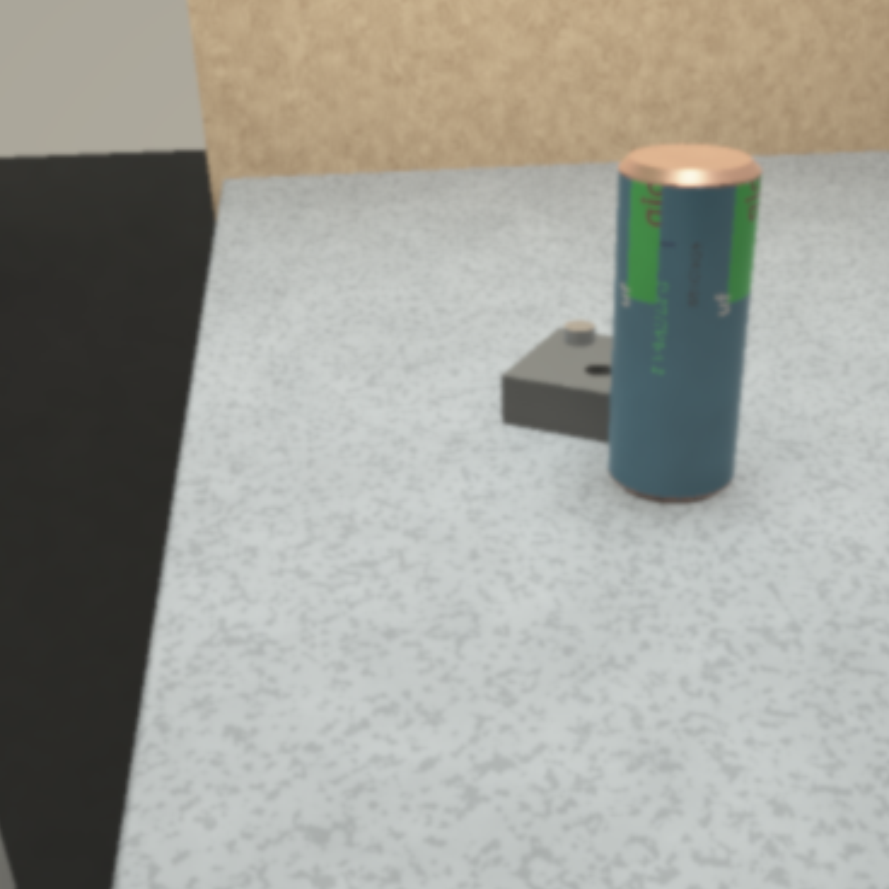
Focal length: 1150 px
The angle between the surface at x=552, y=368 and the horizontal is 0°.
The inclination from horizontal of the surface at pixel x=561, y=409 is 90°.
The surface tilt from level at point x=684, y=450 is 90°.
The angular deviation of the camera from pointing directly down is 64°.
